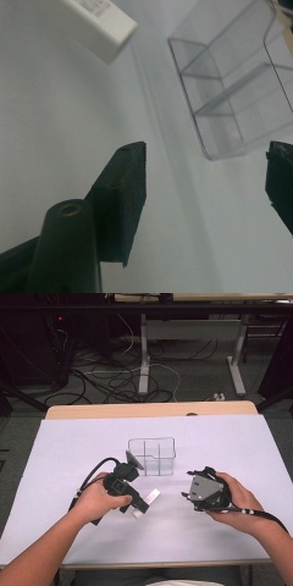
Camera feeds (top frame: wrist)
Of the point at 88,154 and the point at 135,105, the shallower in depth is the point at 88,154.
Taking depth into account, the point at 228,115 and the point at 267,214 are 10.8cm apart.
From where the picture was taken, the point at 149,76 is about 22.9cm away.
In camera coordinates, the point at 240,216 has a depth of 21.8cm.
Between the point at 85,263 and the point at 267,214, the one lying at greater depth is the point at 267,214.
In this image, the depth of the point at 228,115 is roughly 19.7cm.
